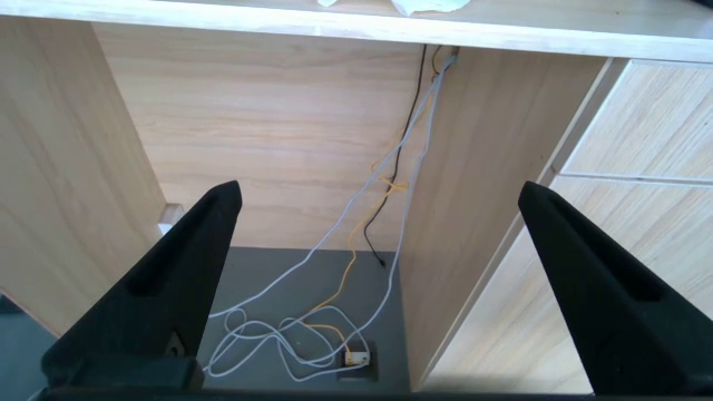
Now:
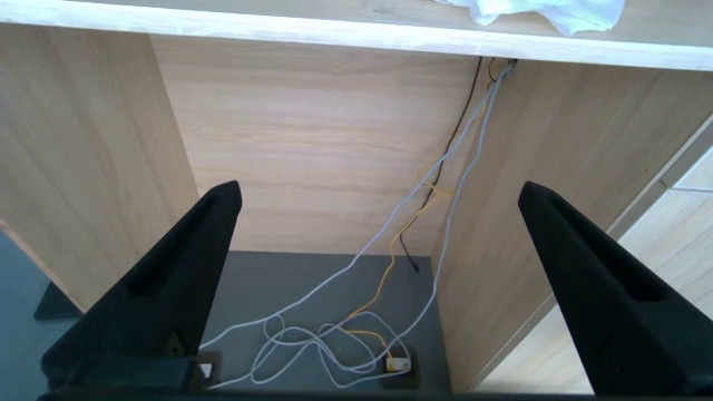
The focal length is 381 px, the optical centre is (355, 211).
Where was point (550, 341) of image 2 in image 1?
[486, 332]
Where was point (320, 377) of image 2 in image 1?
[278, 370]
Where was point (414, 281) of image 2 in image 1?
[380, 276]
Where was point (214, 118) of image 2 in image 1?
[167, 112]
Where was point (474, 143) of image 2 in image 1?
[426, 136]
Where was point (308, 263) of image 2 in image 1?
[274, 258]
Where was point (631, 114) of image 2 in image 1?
[533, 101]
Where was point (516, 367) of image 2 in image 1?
[459, 358]
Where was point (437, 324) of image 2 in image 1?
[399, 318]
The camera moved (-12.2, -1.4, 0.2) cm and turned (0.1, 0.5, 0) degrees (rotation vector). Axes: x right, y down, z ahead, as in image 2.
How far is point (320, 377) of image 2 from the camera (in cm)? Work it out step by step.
Same point in image 1: (278, 370)
Lens distortion: small
Without the rotation = (278, 370) rotated by (-0.1, -0.5, 0) degrees = (274, 371)
Parallax in x = 274 − 320 = -46 px
Pixels from centre = 274 − 355 = -81 px
Depth = (focal length × move right − pixels from centre × move ahead) / parallax = (381 × (-12.2) − (-81) × 0.2) / (-46) = (-4648.2 − (-16.2)) / (-46) = -4632 / (-46) = 100.7 cm
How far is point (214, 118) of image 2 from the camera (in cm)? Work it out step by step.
Same point in image 1: (167, 112)
Lens distortion: small
Without the rotation = (167, 112) rotated by (-0.1, -0.5, 0) degrees = (163, 112)
Parallax in x = 163 − 214 = -51 px
Pixels from centre = 163 − 355 = -192 px
Depth = (focal length × move right − pixels from centre × move ahead) / parallax = (381 × (-12.2) − (-192) × 0.2) / (-51) = (-4648.2 − (-38.4)) / (-51) = -4609.8 / (-51) = 90.4 cm
